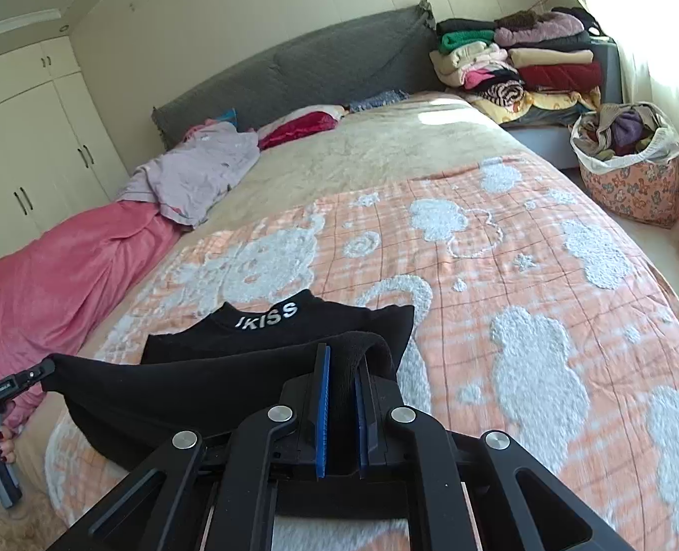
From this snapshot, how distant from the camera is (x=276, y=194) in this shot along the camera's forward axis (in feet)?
2.81

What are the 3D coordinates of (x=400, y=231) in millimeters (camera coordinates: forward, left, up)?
(485, -98, 70)

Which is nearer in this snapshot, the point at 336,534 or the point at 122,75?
the point at 336,534

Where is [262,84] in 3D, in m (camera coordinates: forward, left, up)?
(1.741, 0.523, 1.296)

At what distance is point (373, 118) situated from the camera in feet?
4.21

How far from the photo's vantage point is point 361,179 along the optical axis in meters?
0.72

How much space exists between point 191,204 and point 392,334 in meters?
0.88

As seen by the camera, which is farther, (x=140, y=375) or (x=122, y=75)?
(x=122, y=75)

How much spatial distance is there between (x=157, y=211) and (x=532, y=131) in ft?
5.32

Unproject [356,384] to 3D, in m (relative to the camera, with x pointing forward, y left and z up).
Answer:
(0.093, -0.006, -0.034)

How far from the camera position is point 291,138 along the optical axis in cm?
146.9

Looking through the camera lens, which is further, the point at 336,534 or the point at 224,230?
the point at 224,230

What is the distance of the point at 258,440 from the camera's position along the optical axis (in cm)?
6.4

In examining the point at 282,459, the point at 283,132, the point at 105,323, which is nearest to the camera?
the point at 282,459

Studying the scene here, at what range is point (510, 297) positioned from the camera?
30.6cm

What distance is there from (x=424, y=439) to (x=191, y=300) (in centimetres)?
56.5

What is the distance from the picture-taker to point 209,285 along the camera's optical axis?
559 millimetres

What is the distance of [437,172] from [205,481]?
2.221 ft

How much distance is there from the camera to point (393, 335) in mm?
300

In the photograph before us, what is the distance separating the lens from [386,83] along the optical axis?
1.64 meters

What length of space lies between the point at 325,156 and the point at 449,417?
95.1cm

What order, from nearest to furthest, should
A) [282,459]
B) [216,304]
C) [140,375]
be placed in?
[282,459] → [140,375] → [216,304]

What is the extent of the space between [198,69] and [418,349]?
2529 mm
